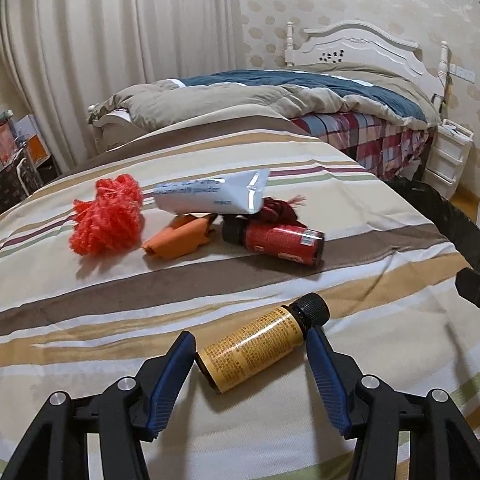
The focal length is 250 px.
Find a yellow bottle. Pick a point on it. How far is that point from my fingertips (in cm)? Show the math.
Where the fingertips would meet: pixel (247, 337), depth ≈ 13.1 cm
Yellow bottle: pixel (261, 349), depth ≈ 11.0 cm
Forward = object depth - fingertip depth = 11.0 - 13.1 = -2.1 cm
Right of the fingertips ≈ 0.6 cm
Down from the fingertips ≈ 0.0 cm
Distance = sqrt(forward^2 + right^2 + down^2) = sqrt((-2.1)^2 + 0.6^2 + 0.0^2) = 2.2 cm
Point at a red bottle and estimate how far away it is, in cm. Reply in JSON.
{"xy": [278, 243], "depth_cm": 16.0}
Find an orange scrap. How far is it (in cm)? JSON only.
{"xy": [176, 239], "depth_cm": 17.0}
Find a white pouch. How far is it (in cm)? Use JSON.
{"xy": [211, 196], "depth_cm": 16.7}
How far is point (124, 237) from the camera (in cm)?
18.1
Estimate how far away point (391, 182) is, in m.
0.396
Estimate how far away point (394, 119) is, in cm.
71.2
